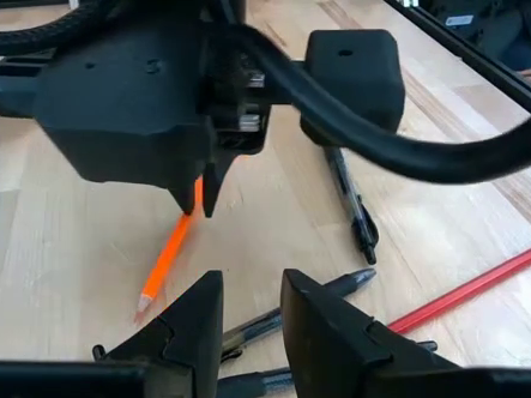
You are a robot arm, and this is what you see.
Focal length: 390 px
Query: If objects are stored in an array ordered by image column, with index 0 at the left, which gets the last index: the red pencil seen at (x=500, y=273) or the orange pencil seen at (x=164, y=261)?
Result: The red pencil.
Query: Tap the red pencil seen at (x=500, y=273) on its side nearest the orange pencil seen at (x=164, y=261). Does it scoot right or left as the camera sees it?
Result: Right.
